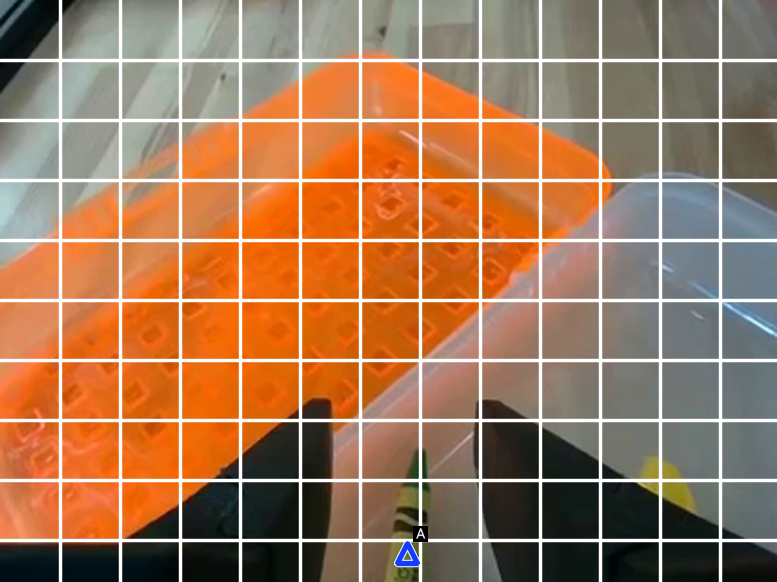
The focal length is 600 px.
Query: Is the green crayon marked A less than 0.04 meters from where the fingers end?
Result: no
